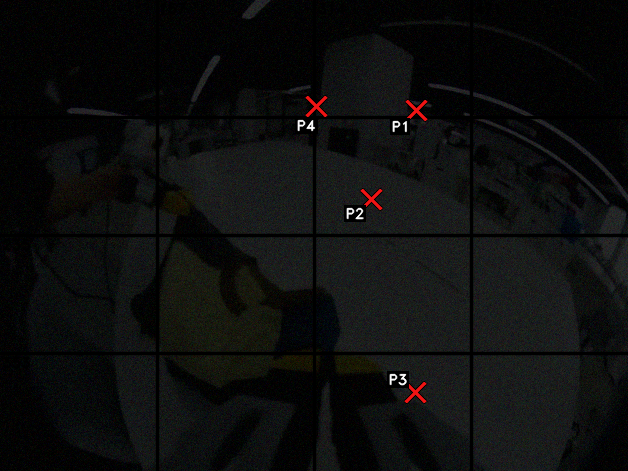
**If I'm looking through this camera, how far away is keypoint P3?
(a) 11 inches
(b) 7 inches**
b

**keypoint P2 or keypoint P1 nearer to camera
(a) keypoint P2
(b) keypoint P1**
a

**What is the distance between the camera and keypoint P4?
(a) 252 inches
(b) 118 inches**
b

